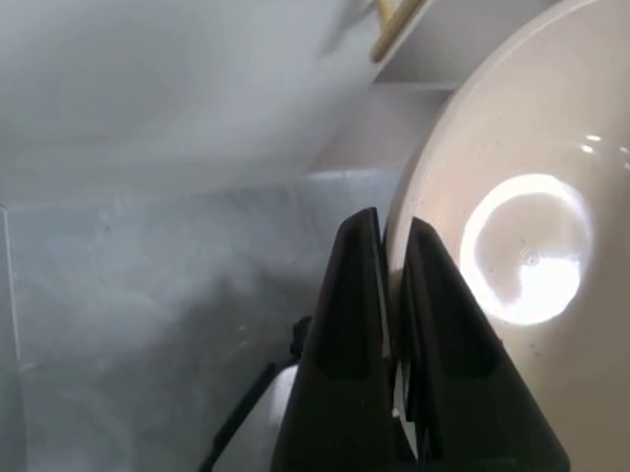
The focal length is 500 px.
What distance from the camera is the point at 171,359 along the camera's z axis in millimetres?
804

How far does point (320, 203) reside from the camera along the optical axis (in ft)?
2.960

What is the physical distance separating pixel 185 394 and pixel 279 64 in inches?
23.57

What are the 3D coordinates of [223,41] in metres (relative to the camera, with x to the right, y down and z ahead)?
(-0.062, -0.131, 0.340)

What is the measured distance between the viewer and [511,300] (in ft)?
0.536

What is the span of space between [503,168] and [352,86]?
1.026ft

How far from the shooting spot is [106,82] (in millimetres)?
372

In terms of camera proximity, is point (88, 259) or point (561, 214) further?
point (88, 259)

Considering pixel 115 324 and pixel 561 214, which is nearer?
pixel 561 214

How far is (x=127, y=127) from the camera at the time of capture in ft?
1.524

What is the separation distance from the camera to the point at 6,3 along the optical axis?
27.2 cm

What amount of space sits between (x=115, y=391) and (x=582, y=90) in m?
0.802

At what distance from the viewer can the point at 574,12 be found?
0.344ft

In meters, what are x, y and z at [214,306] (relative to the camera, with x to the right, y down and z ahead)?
(-0.168, 0.117, 0.831)

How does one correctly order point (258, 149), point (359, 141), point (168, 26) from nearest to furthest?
point (168, 26) < point (258, 149) < point (359, 141)

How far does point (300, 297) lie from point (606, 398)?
0.728 metres

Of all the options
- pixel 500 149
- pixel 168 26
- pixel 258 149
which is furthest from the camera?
pixel 258 149

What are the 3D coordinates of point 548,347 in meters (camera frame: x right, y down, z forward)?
(0.080, 0.038, 0.162)

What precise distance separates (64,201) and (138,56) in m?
0.417

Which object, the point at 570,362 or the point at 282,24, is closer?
the point at 570,362

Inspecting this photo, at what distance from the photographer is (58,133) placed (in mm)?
453

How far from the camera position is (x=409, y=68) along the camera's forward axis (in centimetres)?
50.4

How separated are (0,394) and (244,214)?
0.434 m
